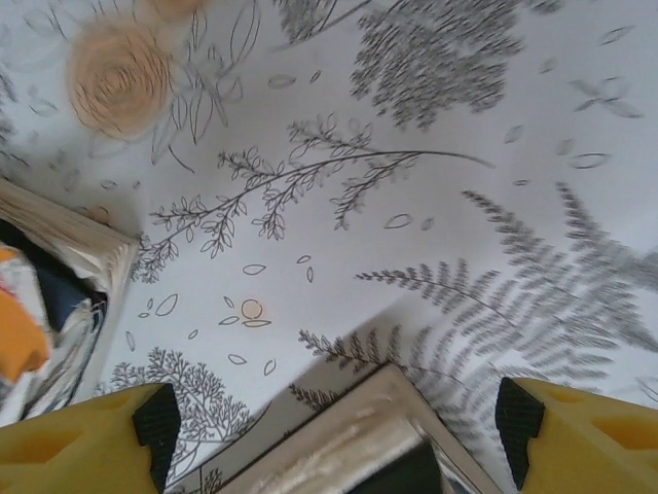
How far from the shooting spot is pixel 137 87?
13.8 cm

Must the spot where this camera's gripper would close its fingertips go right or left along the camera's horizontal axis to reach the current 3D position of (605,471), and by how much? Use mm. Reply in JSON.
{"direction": "right", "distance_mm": 39}

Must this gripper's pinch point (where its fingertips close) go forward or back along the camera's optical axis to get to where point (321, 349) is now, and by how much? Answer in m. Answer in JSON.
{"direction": "forward", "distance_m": 0.045}

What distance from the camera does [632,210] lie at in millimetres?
120

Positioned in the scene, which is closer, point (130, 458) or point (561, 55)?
point (130, 458)

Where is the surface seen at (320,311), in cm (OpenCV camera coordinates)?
(-0.4, 2.2, 13.7)

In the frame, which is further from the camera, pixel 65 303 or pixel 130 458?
pixel 65 303

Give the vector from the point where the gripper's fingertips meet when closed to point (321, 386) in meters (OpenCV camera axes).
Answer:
(-0.005, 0.013, 0.046)

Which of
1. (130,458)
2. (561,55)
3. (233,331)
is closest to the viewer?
(130,458)

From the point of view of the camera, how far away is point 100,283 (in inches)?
5.23

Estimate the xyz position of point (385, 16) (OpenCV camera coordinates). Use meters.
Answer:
(0.017, -0.072, 0.124)

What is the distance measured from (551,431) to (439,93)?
0.097 metres

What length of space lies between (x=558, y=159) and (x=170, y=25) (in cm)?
13.4

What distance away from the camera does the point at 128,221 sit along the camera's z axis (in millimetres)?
144

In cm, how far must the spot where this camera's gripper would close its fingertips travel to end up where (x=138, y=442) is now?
4.2

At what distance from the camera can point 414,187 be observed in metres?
0.128

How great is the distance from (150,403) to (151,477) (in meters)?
0.015

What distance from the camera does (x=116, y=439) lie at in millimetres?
69

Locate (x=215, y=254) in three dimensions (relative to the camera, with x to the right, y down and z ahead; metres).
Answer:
(-0.041, 0.003, 0.140)

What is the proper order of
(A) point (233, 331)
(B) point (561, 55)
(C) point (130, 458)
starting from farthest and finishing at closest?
(A) point (233, 331)
(B) point (561, 55)
(C) point (130, 458)

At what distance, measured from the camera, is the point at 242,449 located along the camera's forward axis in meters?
0.147

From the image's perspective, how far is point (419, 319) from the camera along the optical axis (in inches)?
5.21

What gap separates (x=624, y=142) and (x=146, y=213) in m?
0.157

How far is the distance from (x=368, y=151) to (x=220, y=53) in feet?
0.196

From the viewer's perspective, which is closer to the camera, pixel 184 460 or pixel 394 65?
pixel 394 65

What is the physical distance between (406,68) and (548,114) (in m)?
0.045

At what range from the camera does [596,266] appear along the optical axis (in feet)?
0.403
